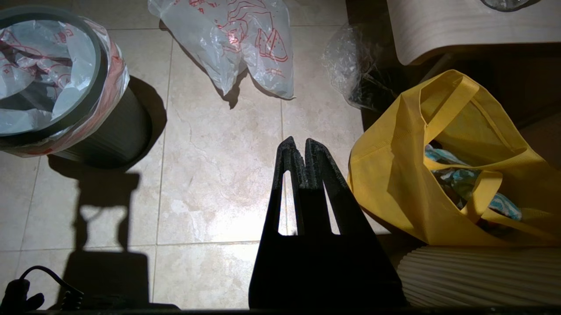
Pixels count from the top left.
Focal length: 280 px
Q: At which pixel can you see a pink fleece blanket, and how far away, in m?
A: This image doesn't seem to have a pink fleece blanket in it.
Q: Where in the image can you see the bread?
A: I can't spot any bread.
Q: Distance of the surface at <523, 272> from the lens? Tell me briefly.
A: The surface at <523, 272> sits about 0.357 m away.
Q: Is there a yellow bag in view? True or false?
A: true
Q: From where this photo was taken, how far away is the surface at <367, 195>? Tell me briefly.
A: It's 0.626 m away.
